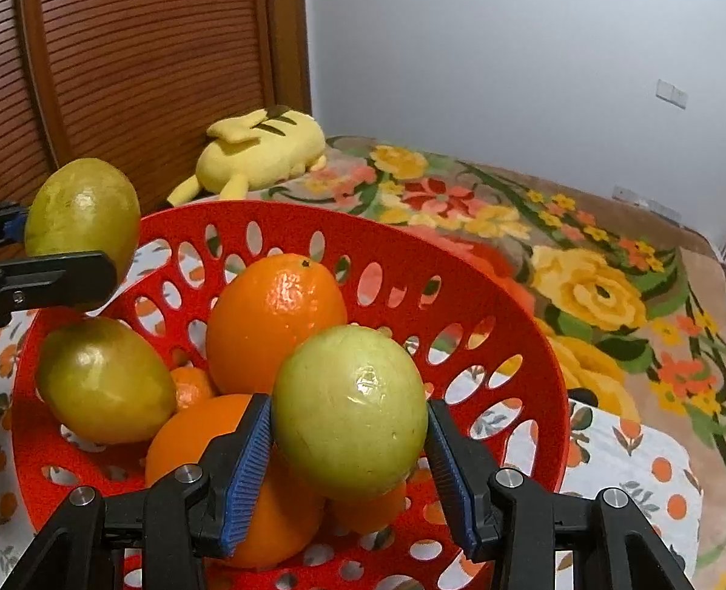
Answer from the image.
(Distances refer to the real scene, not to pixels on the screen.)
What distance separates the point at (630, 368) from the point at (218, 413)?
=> 71.5 centimetres
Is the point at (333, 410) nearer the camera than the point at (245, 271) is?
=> yes
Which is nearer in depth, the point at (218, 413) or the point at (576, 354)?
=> the point at (218, 413)
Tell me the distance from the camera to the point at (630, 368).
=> 56.4 centimetres
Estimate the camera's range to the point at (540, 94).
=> 149.2 centimetres
